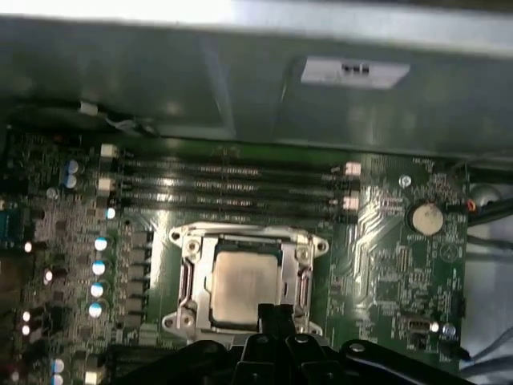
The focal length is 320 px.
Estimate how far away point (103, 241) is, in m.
0.195
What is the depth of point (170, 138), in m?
0.206
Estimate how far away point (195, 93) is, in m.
0.132
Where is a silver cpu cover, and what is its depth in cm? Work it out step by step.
Position in the image: (237, 266)
Edges: (180, 279), (310, 289)
Apparent size = sqrt((310 - 180)^2 + (289 - 279)^2) = 130 px
True size: about 8.2 cm
Distance = focal length * true size / apparent size = 320 * 8.2 / 130 = 20.2 cm
